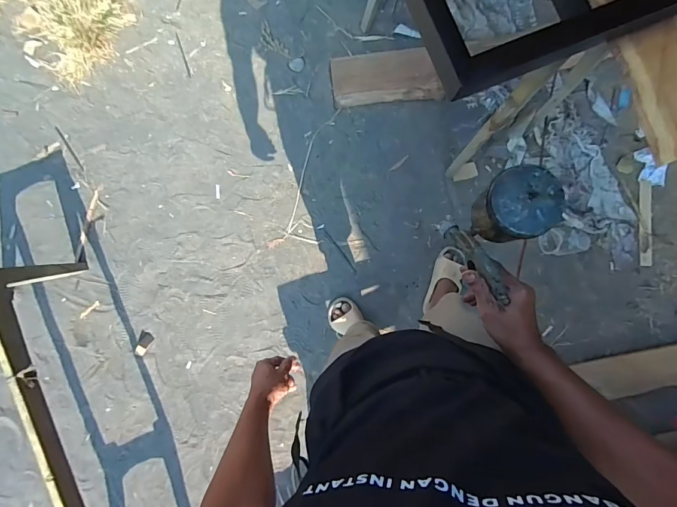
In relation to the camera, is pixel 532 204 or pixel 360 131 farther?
pixel 360 131

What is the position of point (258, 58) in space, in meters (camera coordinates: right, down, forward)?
(-0.295, -0.714, 1.427)

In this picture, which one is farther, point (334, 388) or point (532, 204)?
point (334, 388)

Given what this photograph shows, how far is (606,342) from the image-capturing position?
1415 millimetres

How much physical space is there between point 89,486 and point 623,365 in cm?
189.2

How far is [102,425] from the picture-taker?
4.358 ft

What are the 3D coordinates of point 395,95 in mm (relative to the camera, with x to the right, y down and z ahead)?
(210, -586, 1446)

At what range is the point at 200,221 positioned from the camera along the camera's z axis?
1395 millimetres

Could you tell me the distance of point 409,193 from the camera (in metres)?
1.442

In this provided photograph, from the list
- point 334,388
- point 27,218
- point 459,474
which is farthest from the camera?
point 27,218

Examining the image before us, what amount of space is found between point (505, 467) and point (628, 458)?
0.714ft

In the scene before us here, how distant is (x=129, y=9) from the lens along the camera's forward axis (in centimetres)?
140.3

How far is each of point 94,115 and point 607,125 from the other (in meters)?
1.879

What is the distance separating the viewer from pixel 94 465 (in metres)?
1.308

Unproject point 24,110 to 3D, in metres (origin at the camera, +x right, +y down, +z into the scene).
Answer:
(-1.108, -0.505, 1.373)

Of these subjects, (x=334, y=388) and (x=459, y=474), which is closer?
(x=459, y=474)

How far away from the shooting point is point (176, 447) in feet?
4.368

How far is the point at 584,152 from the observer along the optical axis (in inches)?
57.34

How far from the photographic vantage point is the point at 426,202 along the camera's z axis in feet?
4.704

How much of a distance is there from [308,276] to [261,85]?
0.724m

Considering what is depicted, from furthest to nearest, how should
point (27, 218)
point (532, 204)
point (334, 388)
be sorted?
1. point (27, 218)
2. point (334, 388)
3. point (532, 204)

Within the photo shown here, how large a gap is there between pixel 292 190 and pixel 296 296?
386 millimetres

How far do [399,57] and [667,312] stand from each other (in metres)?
1.350
